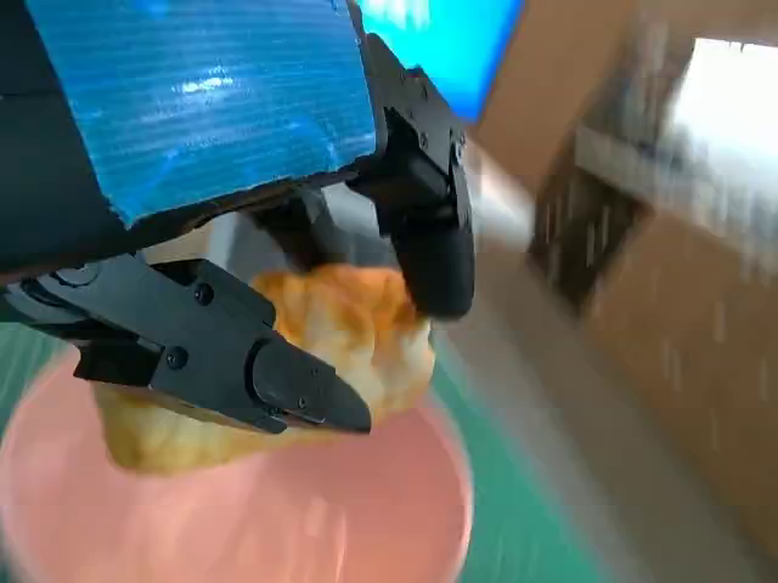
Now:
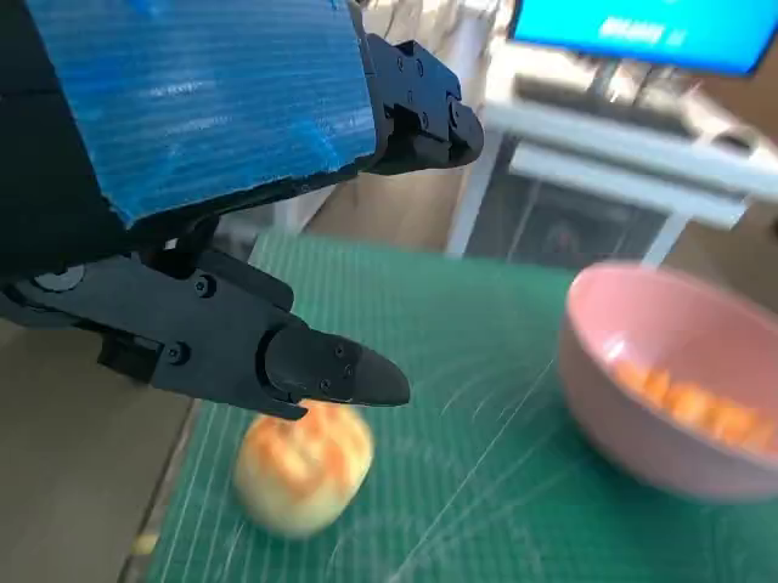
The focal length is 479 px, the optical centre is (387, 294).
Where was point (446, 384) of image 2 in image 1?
out of view
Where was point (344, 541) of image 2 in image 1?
out of view
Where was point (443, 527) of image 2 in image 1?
out of view
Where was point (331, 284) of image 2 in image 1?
out of view
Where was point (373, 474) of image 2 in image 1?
out of view
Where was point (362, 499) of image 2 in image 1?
out of view
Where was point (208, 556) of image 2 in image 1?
out of view
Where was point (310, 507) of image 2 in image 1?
out of view
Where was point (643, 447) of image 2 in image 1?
out of view
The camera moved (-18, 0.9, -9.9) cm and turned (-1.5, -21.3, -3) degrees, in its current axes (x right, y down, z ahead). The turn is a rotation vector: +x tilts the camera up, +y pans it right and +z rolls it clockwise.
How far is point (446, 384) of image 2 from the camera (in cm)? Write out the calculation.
Match in image 1: out of view, so can't triangulate
Depth ≈ 37.3 cm
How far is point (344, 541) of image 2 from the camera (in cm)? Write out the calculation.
Match in image 1: out of view, so can't triangulate
Depth ≈ 25.9 cm
